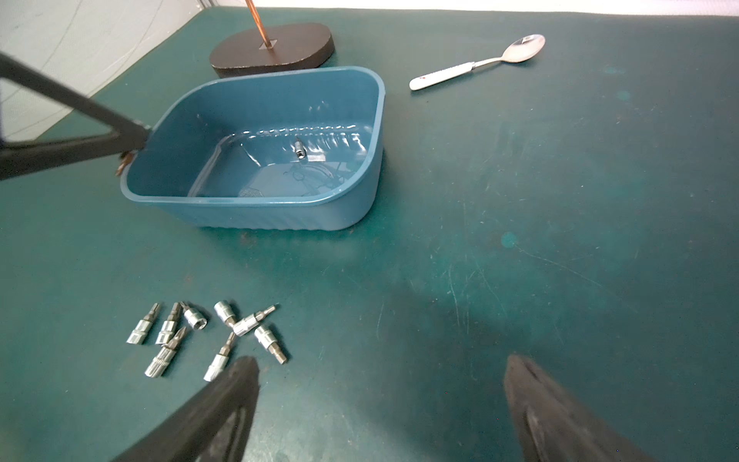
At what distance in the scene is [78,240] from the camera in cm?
30.5

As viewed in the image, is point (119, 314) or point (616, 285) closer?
point (616, 285)

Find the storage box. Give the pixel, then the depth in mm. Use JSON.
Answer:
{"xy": [260, 211], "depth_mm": 220}

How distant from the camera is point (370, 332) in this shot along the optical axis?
0.21 metres

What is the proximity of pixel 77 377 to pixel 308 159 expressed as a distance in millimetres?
282

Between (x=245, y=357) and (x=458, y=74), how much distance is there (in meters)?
0.39

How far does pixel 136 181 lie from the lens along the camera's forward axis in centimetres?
25.3

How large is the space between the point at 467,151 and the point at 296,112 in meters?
0.22

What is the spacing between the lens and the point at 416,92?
0.36 meters

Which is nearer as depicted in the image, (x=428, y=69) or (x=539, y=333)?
(x=539, y=333)

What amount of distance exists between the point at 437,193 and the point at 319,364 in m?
0.18

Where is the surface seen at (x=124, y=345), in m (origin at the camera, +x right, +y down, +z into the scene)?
(-0.224, 0.099, 0.232)

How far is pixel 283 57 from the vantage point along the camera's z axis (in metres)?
0.42

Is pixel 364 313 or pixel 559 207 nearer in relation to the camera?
pixel 364 313

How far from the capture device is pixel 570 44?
36.7cm

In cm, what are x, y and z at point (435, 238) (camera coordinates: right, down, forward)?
(5.9, 0.9, 24.3)

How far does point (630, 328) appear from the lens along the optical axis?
185 millimetres

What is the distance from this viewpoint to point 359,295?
0.740ft
